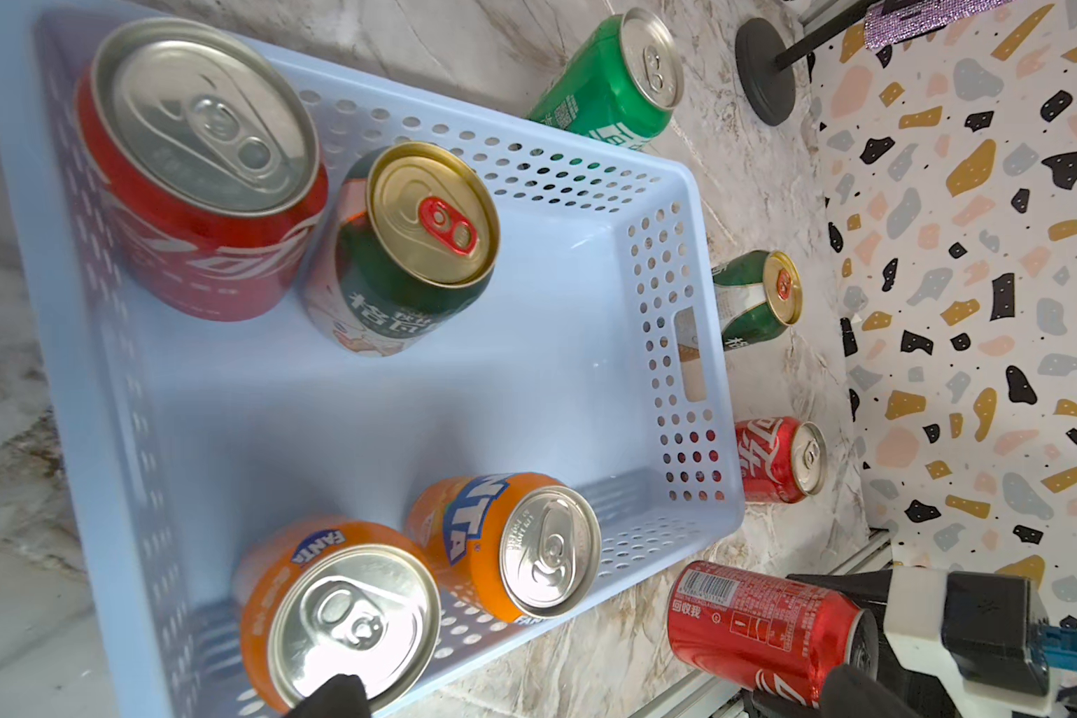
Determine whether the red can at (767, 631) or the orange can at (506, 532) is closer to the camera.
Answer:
The orange can
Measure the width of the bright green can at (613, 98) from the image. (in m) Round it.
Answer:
Roughly 0.07 meters
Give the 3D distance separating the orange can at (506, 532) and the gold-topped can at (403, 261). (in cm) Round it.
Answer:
Roughly 11 centimeters
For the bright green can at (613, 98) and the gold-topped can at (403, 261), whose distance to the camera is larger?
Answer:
The bright green can
